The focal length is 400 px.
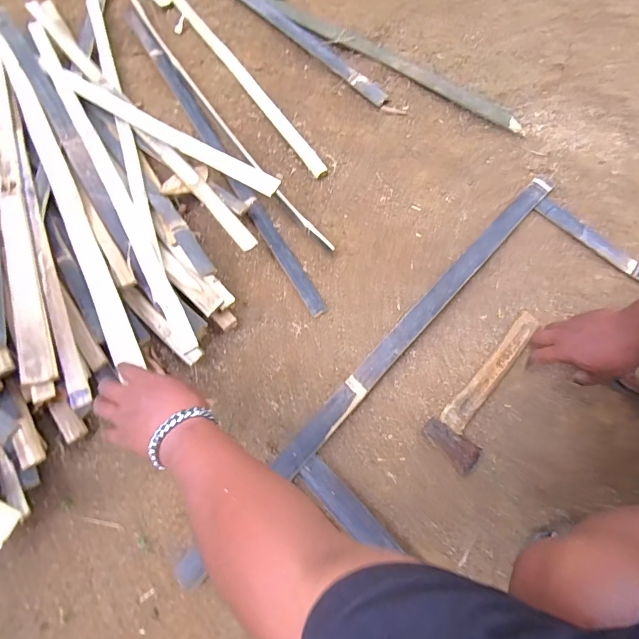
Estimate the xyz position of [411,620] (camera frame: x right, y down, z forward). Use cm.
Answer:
(4.5, 14.5, 19.3)

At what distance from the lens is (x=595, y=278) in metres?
0.706

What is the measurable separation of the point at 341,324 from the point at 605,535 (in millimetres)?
449

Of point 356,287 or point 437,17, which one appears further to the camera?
point 437,17

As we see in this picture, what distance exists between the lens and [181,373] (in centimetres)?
62.9

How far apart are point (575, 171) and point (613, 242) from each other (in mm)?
158

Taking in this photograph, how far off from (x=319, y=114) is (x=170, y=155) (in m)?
0.336

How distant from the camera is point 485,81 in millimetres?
869

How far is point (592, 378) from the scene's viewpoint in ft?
1.701

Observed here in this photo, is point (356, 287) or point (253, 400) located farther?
point (356, 287)

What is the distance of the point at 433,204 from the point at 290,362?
40.1 centimetres

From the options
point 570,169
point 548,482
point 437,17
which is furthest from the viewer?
point 437,17

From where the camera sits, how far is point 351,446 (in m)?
0.598

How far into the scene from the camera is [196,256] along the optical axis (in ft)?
2.095

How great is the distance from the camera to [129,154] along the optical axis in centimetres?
74.3

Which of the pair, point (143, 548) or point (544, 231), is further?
point (544, 231)

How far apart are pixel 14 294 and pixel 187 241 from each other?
9.87 inches

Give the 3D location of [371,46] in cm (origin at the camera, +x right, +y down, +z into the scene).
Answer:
(11.8, -61.5, 90.0)

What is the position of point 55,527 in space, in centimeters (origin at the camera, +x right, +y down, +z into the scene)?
(-36.5, 28.9, 55.4)

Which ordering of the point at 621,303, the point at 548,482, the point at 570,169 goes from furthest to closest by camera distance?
the point at 570,169 > the point at 621,303 > the point at 548,482

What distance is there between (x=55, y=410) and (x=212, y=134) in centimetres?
57.4

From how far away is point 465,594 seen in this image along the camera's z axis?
20.0 centimetres

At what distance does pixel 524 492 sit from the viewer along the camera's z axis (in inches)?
23.01
